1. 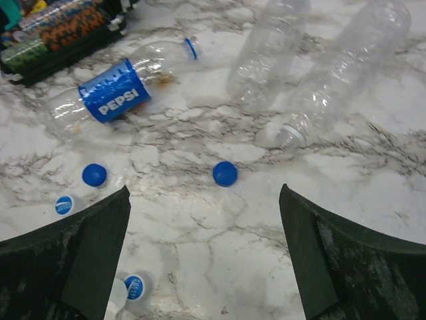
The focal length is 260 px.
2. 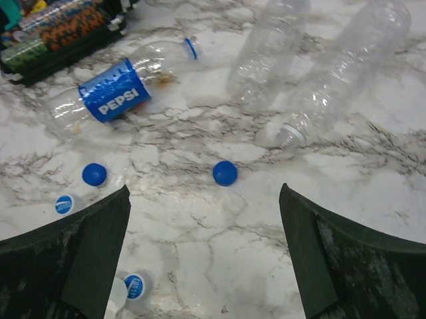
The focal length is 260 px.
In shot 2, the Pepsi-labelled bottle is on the left.
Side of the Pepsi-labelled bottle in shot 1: left.
